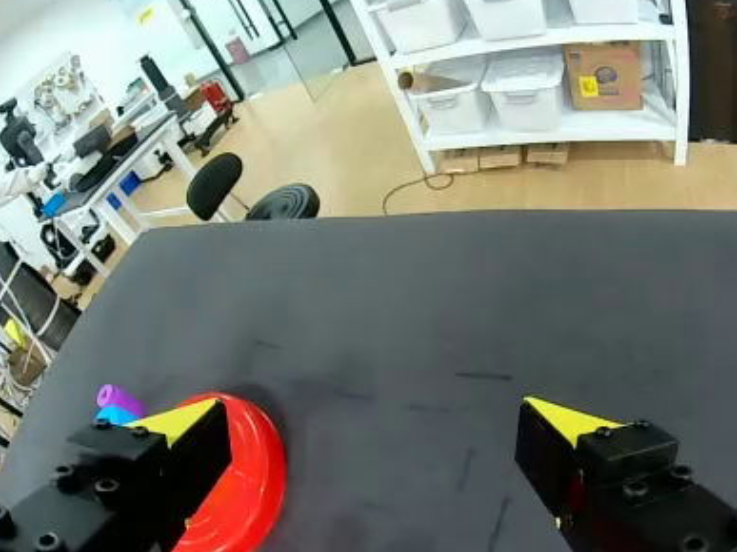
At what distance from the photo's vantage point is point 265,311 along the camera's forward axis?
0.44 m

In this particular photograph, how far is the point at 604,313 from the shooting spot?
0.27m

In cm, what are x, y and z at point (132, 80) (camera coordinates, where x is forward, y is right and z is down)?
(362.5, -272.3, -219.3)

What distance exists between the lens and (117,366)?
0.51 meters

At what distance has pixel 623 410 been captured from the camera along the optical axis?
219 mm

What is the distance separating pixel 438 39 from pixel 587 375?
4.361 ft

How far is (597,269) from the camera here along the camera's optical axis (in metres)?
0.30

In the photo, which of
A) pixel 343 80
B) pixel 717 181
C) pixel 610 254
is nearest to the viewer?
pixel 610 254

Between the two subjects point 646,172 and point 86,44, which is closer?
point 646,172

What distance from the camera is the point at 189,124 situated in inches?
135.46

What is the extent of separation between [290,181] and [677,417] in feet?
7.32

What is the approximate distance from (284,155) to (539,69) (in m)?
1.75

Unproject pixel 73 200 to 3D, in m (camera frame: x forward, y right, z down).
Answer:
(1.589, -1.477, -0.361)

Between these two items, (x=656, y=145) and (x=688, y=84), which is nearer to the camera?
(x=688, y=84)

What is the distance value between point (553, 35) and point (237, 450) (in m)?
1.36

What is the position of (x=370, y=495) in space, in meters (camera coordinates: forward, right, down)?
(0.260, 0.000, 0.159)

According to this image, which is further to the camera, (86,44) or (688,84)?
(86,44)

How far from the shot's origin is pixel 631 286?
0.897 ft

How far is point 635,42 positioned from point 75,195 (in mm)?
2545

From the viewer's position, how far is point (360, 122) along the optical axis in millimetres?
2390

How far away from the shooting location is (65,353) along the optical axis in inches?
24.20

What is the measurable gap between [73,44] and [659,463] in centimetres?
540.4

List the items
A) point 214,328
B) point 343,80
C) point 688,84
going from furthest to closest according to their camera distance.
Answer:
point 343,80, point 688,84, point 214,328
